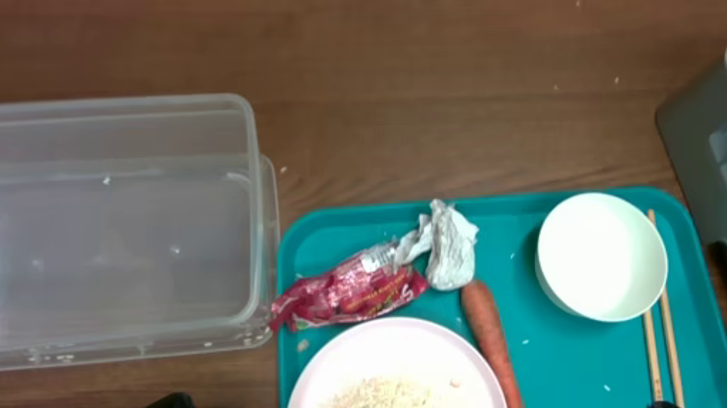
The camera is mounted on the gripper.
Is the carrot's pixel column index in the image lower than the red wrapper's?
no
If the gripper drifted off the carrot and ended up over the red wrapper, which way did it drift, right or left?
left
